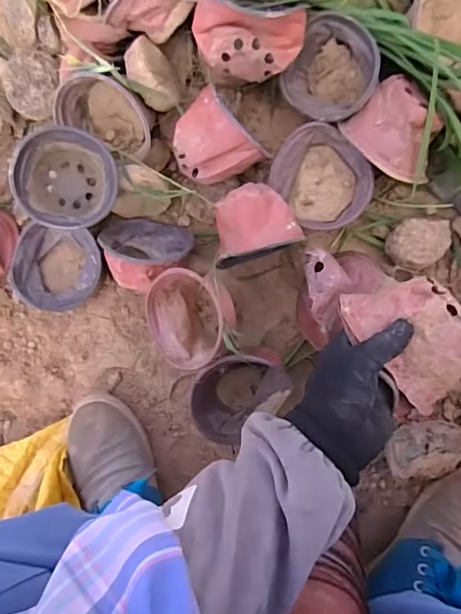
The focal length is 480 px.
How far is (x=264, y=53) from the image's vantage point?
459 millimetres

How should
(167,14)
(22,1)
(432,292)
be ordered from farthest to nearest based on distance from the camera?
(22,1) > (167,14) > (432,292)

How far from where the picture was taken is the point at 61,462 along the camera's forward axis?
558mm

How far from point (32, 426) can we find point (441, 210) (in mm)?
550

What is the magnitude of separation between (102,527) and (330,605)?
0.198 m

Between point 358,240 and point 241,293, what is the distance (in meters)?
0.145

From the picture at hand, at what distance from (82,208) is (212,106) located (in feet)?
0.630

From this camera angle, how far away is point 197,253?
0.562 meters

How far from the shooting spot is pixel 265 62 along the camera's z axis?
0.466 metres

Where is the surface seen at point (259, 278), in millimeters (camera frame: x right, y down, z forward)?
(34, -33, 555)

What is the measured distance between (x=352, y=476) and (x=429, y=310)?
0.455 ft

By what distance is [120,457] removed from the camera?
1.769ft

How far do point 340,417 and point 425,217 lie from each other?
296mm

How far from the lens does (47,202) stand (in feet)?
1.777

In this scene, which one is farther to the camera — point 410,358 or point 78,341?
point 78,341

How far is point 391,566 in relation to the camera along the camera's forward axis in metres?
0.490

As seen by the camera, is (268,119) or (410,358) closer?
(410,358)

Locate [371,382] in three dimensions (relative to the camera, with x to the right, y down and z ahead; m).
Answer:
(0.098, 0.053, 0.335)

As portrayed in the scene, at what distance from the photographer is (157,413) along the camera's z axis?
1.888 ft

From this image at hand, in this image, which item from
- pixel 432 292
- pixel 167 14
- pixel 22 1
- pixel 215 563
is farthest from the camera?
pixel 22 1

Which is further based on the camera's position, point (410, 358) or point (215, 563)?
point (410, 358)

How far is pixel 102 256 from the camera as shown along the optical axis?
0.534 m

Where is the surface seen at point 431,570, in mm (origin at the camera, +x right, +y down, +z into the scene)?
(189, 247, 450)
